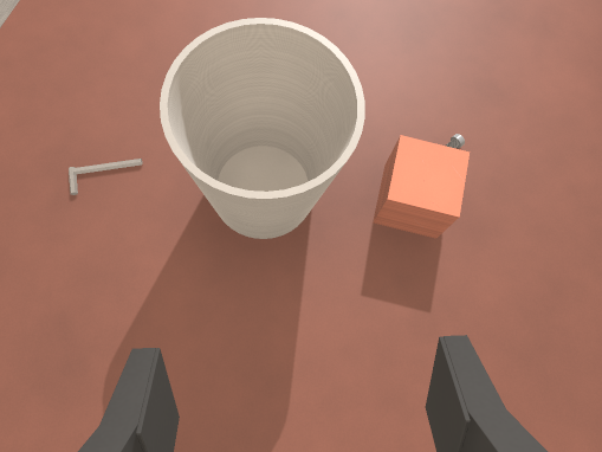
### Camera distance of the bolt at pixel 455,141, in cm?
31 cm

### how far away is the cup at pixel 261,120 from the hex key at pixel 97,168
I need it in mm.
94 mm

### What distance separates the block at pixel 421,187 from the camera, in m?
0.26 m

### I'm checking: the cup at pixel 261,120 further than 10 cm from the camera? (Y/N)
Y

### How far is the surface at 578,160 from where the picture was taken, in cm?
31 cm

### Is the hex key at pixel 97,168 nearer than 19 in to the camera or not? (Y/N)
Y

